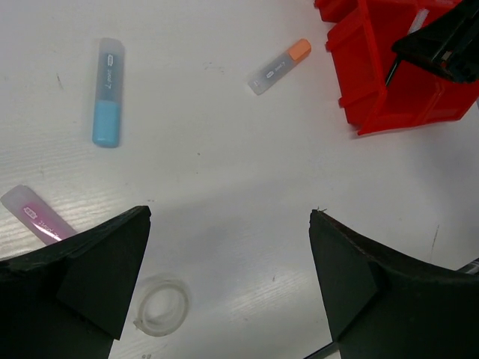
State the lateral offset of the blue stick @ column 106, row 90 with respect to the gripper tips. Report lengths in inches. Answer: left 5.2 in
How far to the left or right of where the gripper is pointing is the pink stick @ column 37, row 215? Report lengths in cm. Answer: left 18.0 cm
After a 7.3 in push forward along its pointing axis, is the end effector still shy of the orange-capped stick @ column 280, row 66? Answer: yes
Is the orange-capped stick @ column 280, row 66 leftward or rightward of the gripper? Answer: right
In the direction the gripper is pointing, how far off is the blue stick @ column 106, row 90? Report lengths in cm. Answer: roughly 18.2 cm
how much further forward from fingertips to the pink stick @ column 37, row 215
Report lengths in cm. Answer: roughly 6.3 cm
